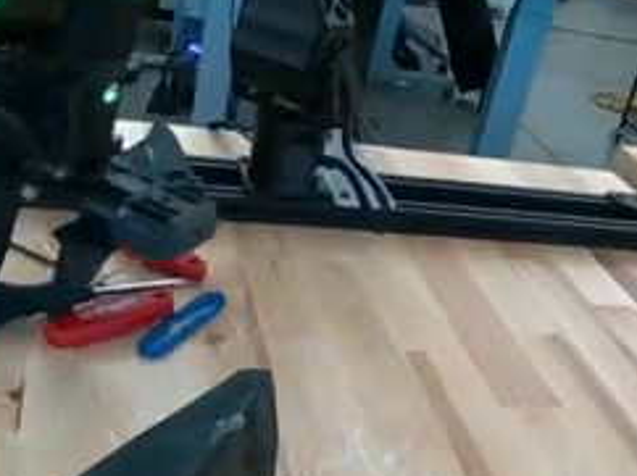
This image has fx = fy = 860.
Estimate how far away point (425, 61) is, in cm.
374.3
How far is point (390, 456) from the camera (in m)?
0.45
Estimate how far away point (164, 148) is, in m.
0.65
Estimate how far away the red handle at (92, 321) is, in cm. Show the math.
True span ≈ 7.2 cm
Edge pixels: (46, 333), (171, 302)
Apparent span = √((171 - 46)² + (333 - 302)²) = 129 px
Depth = focal length × true span / apparent span = 860 × 7.2 / 129 = 48.0 cm
